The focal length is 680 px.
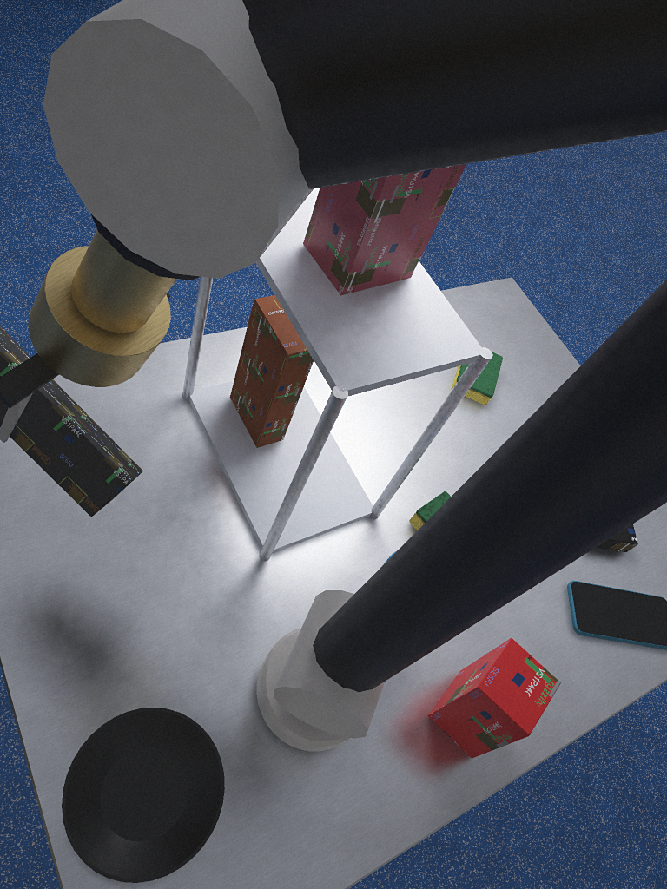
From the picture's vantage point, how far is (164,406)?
875 mm

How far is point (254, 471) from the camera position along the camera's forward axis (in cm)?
84.6

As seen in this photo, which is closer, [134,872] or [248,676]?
[134,872]

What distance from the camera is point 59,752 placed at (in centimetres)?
63.4

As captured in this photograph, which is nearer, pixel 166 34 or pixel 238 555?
pixel 166 34

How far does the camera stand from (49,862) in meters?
1.146

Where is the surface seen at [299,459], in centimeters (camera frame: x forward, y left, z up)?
(87.5, 4.4, -2.0)

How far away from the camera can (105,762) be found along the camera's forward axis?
0.633 m

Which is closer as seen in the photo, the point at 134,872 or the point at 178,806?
the point at 134,872

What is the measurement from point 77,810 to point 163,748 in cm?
8.9

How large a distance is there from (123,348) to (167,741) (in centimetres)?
44.5

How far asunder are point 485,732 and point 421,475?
34.9 centimetres

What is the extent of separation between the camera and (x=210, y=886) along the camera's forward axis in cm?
60.9

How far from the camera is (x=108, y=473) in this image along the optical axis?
475 mm

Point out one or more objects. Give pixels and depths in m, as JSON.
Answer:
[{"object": "plate", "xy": [142, 794], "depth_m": 0.630}]

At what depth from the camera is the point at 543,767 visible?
4.814ft

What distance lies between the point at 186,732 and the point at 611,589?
575 mm

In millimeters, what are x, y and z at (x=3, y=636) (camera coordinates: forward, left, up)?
(675, 329, -192)
